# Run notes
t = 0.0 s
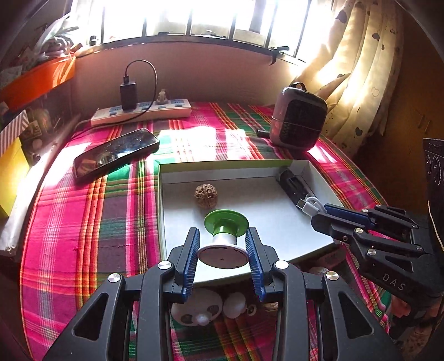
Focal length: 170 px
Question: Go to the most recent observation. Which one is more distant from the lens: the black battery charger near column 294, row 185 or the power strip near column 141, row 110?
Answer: power strip

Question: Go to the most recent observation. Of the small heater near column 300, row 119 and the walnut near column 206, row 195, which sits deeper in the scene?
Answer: small heater

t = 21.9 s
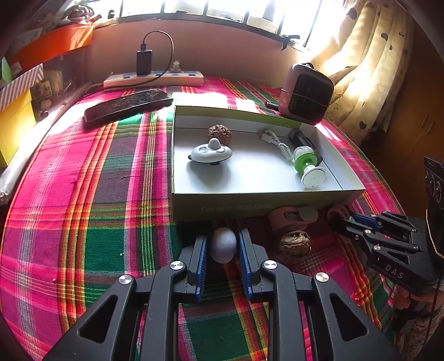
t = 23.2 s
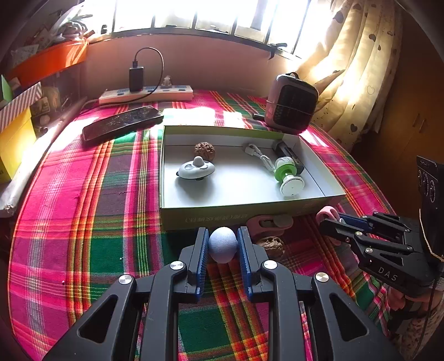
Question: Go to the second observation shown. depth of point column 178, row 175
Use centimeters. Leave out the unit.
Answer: 16.4

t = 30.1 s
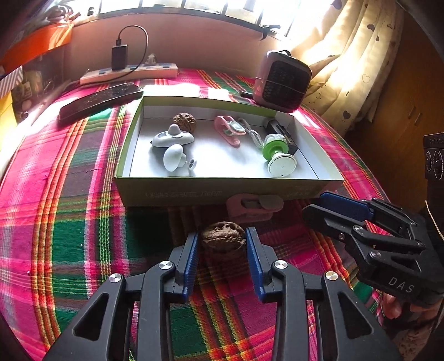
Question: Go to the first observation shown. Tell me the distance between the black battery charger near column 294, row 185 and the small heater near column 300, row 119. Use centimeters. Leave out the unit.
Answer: 15.3

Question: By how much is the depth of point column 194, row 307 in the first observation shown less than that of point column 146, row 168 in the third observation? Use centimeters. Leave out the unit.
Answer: 9.7

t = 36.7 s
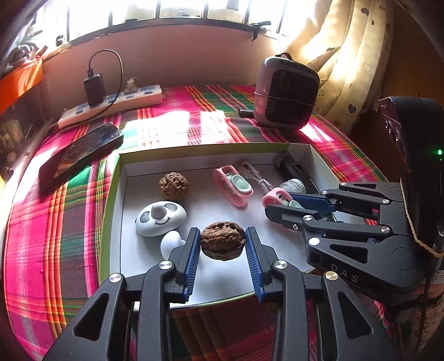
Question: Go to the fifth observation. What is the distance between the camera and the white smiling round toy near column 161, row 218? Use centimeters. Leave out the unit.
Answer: 12.7

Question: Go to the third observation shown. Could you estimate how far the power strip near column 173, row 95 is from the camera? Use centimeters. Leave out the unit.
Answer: 37.9

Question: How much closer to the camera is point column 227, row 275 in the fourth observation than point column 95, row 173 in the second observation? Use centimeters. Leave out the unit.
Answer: 3.1

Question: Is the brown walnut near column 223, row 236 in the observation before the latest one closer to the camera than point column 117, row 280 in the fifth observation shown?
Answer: No.

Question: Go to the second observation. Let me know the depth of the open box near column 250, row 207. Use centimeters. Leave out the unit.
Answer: 13.3

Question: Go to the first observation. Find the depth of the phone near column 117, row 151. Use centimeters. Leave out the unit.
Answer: 24.5

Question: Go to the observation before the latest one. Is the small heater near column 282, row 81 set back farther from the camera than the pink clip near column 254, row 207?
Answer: Yes.

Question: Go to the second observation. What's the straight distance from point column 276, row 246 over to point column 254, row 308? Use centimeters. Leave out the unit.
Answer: 5.2

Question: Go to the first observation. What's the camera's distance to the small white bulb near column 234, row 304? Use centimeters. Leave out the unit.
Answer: 12.0

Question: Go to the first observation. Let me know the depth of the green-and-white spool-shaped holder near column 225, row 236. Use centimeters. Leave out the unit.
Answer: 10.7

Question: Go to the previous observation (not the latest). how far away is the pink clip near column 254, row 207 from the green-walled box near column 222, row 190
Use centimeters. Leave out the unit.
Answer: 3.0

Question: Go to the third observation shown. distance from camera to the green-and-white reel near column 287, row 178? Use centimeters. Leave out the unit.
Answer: 21.1

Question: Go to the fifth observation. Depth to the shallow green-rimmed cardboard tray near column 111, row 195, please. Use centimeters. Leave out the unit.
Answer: 12.6

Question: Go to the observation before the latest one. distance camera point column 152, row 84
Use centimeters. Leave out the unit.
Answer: 29.3

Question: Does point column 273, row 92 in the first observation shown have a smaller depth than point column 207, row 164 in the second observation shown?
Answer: No.

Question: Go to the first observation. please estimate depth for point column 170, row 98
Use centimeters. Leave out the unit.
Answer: 48.0

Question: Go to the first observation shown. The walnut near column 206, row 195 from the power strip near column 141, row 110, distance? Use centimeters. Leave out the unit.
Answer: 28.9

